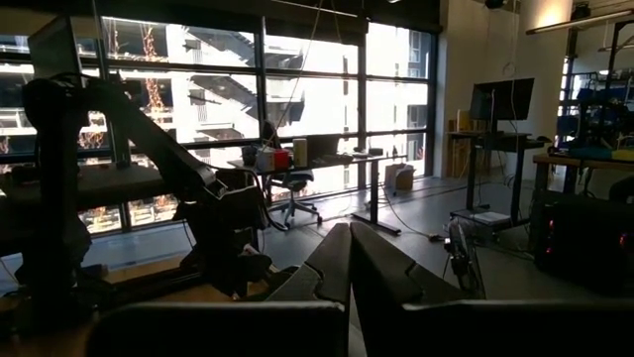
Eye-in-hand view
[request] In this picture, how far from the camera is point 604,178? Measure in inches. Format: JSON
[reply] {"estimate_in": 106.7}
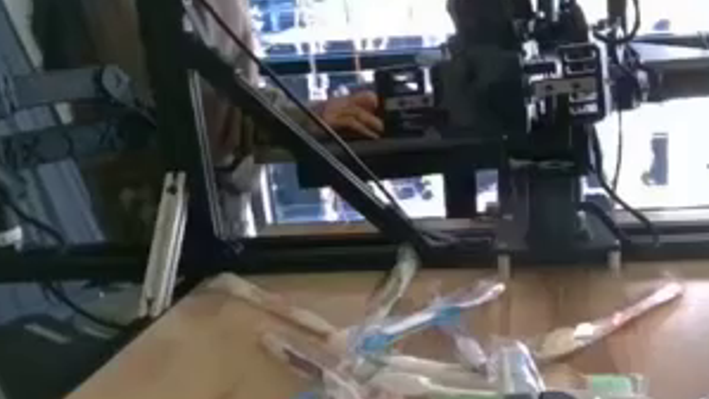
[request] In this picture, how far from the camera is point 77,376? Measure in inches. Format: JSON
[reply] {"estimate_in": 23.3}
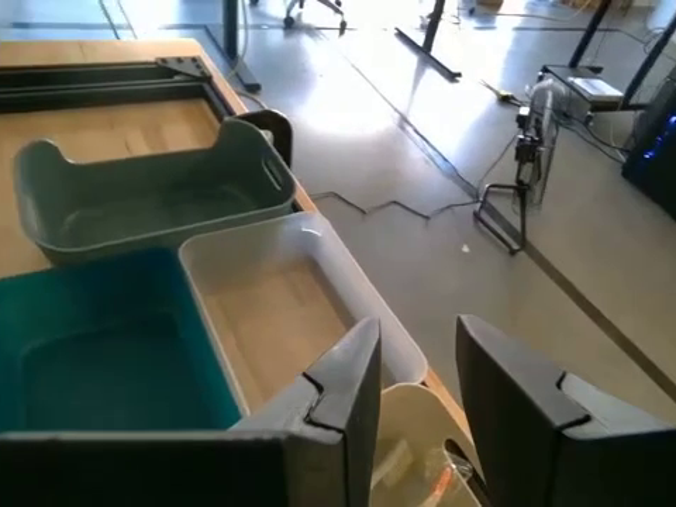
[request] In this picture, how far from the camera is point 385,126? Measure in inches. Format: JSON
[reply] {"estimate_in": 95.8}
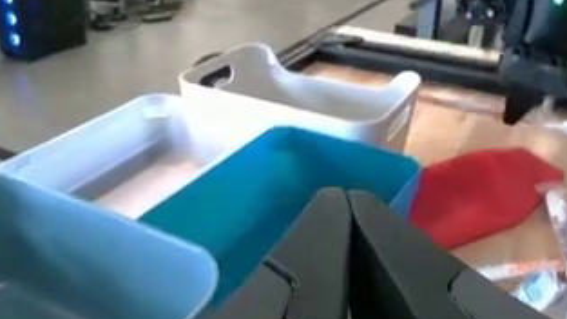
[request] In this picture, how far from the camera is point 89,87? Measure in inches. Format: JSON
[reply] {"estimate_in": 118.1}
